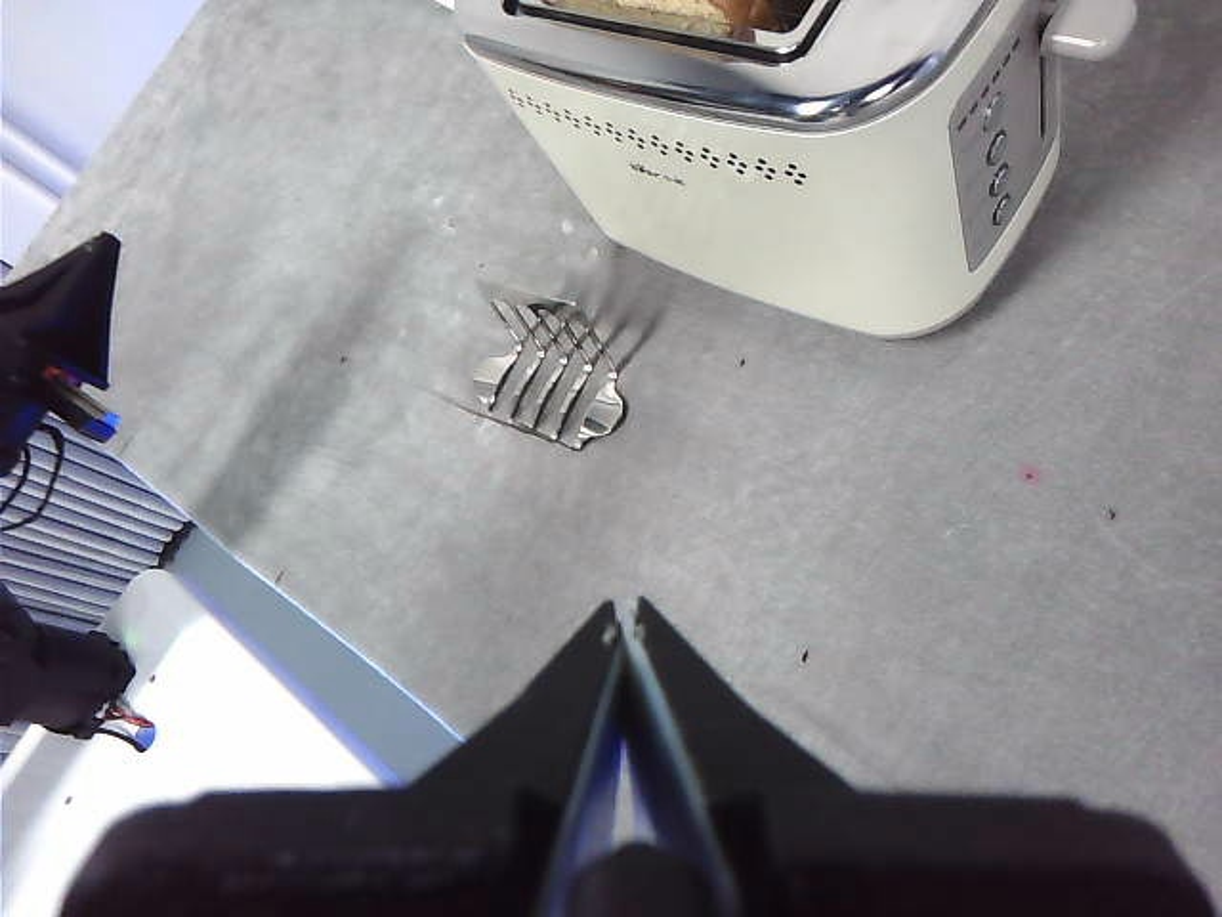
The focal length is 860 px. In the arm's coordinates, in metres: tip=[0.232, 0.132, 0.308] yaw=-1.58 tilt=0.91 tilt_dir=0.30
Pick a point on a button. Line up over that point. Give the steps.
Button: pixel (995, 106)
Where the gripper would land: (873, 826)
Error right in the image ≈ 0.091 m
Error up in the image ≈ 0.241 m
Image right, in the arm's axes = (cos(yaw), sin(yaw)) = (cos(-1.58), sin(-1.58)) = (-0.009, -1.000)
Image up, in the arm's axes = (-sin(yaw), cos(yaw)) = (1.000, -0.009)
Move = error right × image right + error up × image up = 0.091 × (-0.009, -1.000) + 0.241 × (1.000, -0.009) = (0.240, -0.093) m
Target = tip + move = (0.232, 0.132) + (0.240, -0.093) = (0.472, 0.039) m
Distance to move = √(0.240² + (-0.093)²) = 0.257 m
Lined up before moving (within 0.02 m)? 0.257 ≥ 0.02, so no
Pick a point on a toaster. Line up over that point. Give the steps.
Toaster: pixel (842, 163)
Where the gripper would land: (873, 826)
Error right in the image ≈ 0.034 m, ignoring height (the point only appears left of the landing spot because of the viewpoint)
Error up in the image ≈ 0.212 m
Image right, in the arm's axes = (cos(yaw), sin(yaw)) = (cos(-1.58), sin(-1.58)) = (-0.009, -1.000)
Image up, in the arm's axes = (-sin(yaw), cos(yaw)) = (1.000, -0.009)
Move = error right × image right + error up × image up = 0.034 × (-0.009, -1.000) + 0.212 × (1.000, -0.009) = (0.212, -0.036) m
Target = tip + move = (0.232, 0.132) + (0.212, -0.036) = (0.444, 0.096) m
Distance to move = √(0.212² + (-0.036)²) = 0.215 m
Lined up before moving (within 0.02 m)? 0.215 ≥ 0.02, so no
